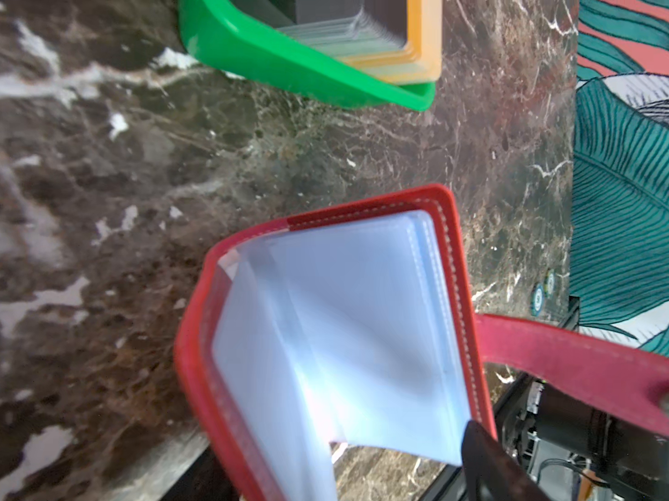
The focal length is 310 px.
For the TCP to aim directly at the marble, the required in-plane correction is 6.9 centimeters left and 7.5 centimeters up.
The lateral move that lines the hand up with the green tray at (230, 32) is 2.7 centimeters left.
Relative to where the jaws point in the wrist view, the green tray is 10.1 centimeters up.
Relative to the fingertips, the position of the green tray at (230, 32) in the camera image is higher.
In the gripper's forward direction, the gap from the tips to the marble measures 3.0 centimeters.
